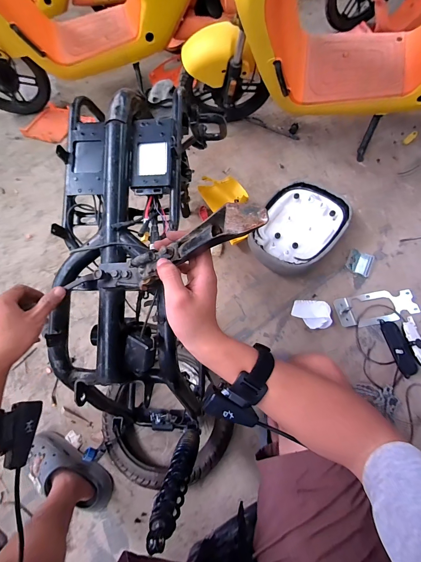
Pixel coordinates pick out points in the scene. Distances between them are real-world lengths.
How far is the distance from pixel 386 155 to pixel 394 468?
1261 millimetres

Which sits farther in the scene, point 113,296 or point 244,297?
point 244,297

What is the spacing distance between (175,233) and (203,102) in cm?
115.5

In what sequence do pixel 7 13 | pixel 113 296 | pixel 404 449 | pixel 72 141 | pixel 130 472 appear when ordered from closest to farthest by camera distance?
pixel 404 449 → pixel 113 296 → pixel 72 141 → pixel 130 472 → pixel 7 13

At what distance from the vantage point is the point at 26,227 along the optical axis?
3.567ft

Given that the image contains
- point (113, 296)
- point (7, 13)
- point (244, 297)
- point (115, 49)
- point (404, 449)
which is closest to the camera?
point (404, 449)

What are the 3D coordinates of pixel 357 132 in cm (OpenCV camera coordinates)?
(64.3, -64.6, 118.1)

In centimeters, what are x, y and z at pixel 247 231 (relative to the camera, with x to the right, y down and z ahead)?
(3.4, -4.6, 25.4)

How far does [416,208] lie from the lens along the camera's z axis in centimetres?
102.1

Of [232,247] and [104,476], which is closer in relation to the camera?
[104,476]

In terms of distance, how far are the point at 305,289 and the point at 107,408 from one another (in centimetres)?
68.1

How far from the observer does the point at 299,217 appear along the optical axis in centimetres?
95.9

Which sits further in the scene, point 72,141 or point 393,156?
point 393,156

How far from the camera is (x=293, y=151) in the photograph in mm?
1176

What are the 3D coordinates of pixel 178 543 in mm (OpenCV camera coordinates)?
(-78, 638, 658)

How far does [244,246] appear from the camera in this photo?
0.97 metres

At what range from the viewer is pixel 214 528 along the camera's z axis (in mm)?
665

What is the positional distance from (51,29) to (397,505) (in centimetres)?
189.9

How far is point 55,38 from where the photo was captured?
4.023 feet

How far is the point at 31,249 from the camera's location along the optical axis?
106.8cm

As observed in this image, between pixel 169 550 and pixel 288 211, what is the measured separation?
40.44 inches

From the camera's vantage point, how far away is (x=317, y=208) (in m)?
0.96

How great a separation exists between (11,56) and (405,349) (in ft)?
6.33
